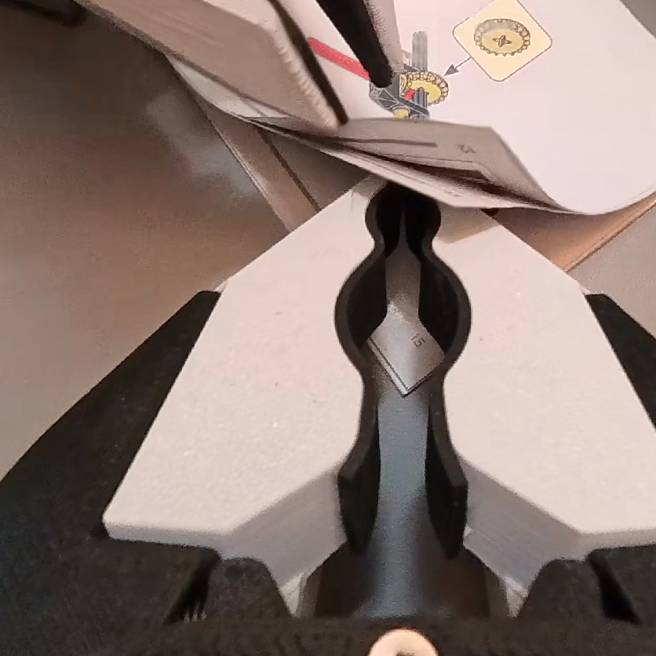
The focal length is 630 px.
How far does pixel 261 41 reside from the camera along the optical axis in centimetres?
9.7

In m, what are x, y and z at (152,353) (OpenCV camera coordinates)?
(-0.023, 0.002, 0.089)

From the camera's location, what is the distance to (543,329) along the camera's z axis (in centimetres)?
8.6

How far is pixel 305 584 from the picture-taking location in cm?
14.0

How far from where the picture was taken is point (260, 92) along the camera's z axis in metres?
0.11

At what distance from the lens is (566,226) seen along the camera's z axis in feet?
0.47

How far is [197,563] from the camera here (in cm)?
6.7

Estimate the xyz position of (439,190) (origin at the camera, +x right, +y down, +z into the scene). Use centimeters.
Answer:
(2.0, -2.5, 10.9)

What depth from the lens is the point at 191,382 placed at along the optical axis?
0.277ft

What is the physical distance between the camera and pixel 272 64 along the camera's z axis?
0.332ft

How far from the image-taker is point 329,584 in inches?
5.61

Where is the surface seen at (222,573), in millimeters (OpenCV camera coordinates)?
(-9, 22, 65)
